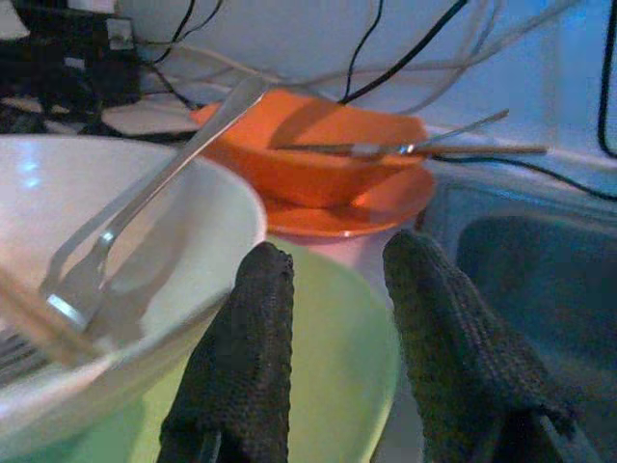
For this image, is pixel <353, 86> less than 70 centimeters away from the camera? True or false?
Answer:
True
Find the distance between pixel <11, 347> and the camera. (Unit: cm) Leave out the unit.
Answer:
14.7
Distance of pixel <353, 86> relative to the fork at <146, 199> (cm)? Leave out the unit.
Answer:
34.2
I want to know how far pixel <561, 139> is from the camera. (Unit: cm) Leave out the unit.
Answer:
40.9
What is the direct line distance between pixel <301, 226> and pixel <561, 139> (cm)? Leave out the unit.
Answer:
31.6
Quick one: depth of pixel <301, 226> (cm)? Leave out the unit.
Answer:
28.2
